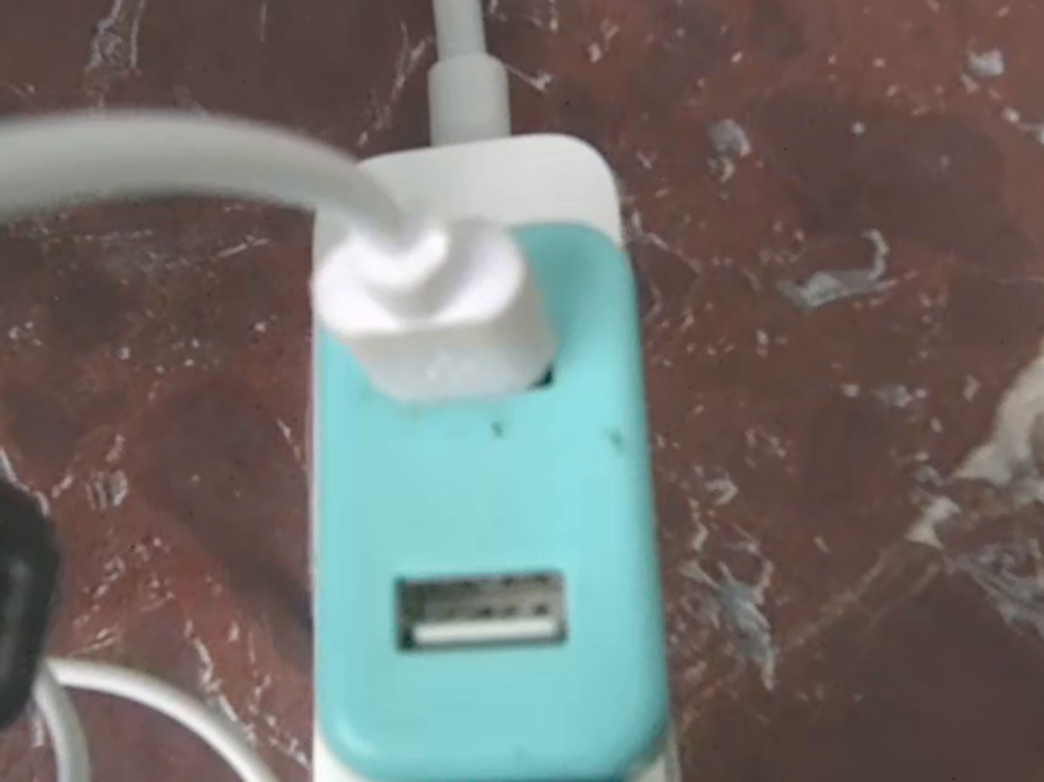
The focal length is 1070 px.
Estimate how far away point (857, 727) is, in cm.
13.7
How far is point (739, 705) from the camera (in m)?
0.14
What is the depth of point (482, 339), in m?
0.07
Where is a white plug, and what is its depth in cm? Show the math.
Pixel: (439, 339)
Edges: (323, 326), (540, 297)
Span in pixels = √((540 - 323)² + (326 - 297)²) = 219 px
Actual span ≈ 1.5 cm
Depth = focal length × actual span / span in pixels = 1070 × 1.5 / 219 = 7.3 cm
